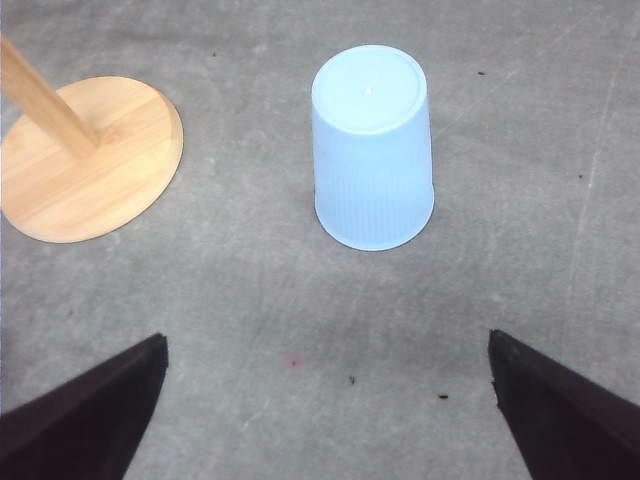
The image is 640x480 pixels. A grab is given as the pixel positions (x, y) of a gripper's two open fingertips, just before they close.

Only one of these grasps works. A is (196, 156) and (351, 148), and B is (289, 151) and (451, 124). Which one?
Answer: B

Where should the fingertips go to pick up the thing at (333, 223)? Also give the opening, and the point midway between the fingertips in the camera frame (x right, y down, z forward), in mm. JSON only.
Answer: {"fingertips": [[296, 144], [447, 134]], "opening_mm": 82, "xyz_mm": [23, -54, 247]}

